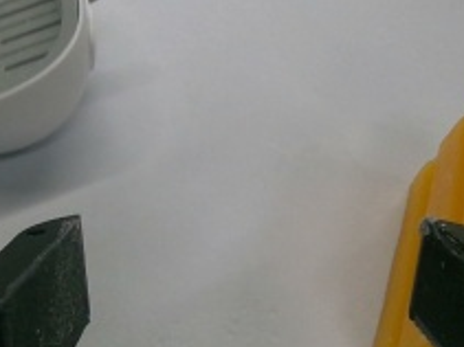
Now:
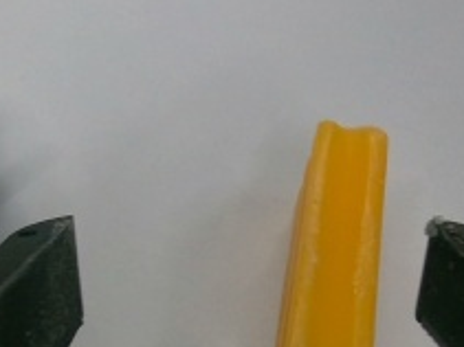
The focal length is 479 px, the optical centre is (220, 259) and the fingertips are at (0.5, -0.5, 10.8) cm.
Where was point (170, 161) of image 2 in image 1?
[279, 112]
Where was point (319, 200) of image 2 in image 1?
out of view
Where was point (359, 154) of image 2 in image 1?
out of view
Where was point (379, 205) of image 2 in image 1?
out of view
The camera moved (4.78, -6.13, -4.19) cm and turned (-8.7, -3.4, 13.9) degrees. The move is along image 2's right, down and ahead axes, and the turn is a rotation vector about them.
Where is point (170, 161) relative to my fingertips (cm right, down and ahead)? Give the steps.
Same point in image 1: (279, 112)
Lens distortion: small
Without the rotation = (279, 112) rotated by (8.7, 3.4, -13.9) degrees = (264, 13)
Shift in y = 13 - 161 = -148 px
Pixels from centre = 13 - 259 = -246 px
Depth = (focal length * move down - pixels from centre * move ahead) / shift = (479 * (-6.13) - (-246) * (-4.19)) / (-148) = (-2936.27 - 1030.74) / (-148) = -3967.01 / (-148) = 26.8 cm
Right of the camera = (x - centre x) * depth / focal length = (170 - 220) * 26.8 / 479 = -2.8 cm
Down from the camera = (y - centre y) * depth / focal length = (161 - 259) * 26.8 / 479 = -5.5 cm
From the fingertips = (right, down, depth) - fingertips = (-2.8, -5.5, 26.8) - (0.5, -0.5, 10.8) = (-3.3, -5.0, 16.0) cm
Between the fingers? no
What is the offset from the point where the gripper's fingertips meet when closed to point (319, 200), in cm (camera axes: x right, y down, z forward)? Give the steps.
Same point in image 1: out of view, so can't triangulate
Depth by eye: about 17.9 cm
Right of the camera = (x - centre x) * depth / focal length = (319 - 220) * 17.9 / 479 = 3.7 cm
Down from the camera = (y - centre y) * depth / focal length = (200 - 259) * 17.9 / 479 = -2.2 cm
From the fingertips = (right, down, depth) - fingertips = (3.7, -2.2, 17.9) - (0.5, -0.5, 10.8) = (3.2, -1.7, 7.1) cm
Between the fingers? no
